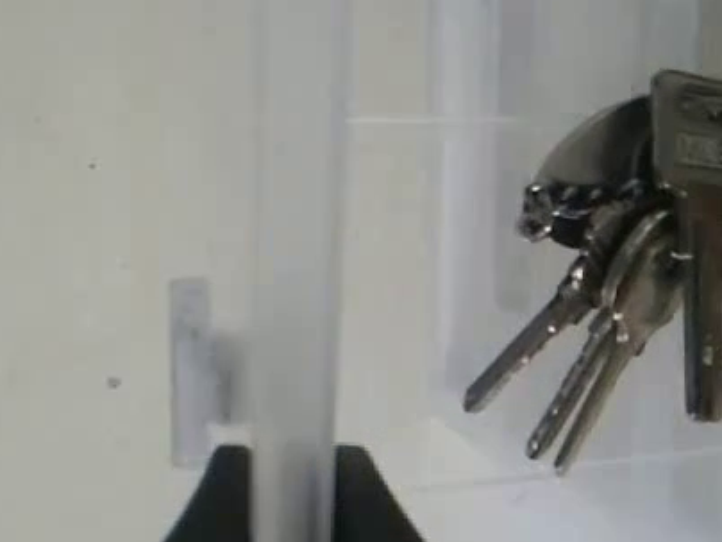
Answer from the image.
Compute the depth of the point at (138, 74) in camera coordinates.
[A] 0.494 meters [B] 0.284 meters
B

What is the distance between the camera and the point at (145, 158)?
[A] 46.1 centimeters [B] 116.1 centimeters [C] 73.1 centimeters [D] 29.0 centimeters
D

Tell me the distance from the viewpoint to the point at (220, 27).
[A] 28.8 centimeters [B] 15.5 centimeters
A

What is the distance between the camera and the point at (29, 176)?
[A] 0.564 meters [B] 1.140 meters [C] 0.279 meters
C

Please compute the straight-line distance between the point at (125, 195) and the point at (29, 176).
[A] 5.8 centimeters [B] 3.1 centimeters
B

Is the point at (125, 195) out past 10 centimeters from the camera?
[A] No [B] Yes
B

